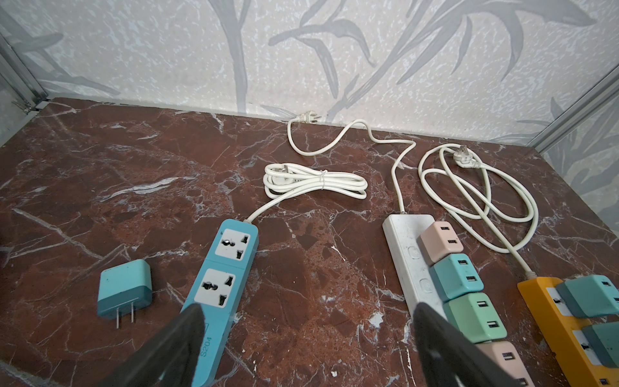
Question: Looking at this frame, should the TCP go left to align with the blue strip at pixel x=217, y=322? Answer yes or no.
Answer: Yes.

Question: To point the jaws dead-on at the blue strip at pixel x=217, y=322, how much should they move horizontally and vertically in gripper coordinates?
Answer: Left by 3.6 inches and down by 4.8 inches.

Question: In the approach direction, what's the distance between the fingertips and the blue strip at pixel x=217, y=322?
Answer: 3.2 inches.

